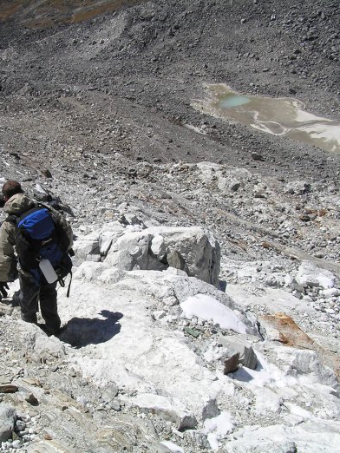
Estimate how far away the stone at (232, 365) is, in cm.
418.0
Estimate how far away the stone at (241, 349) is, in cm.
434.0
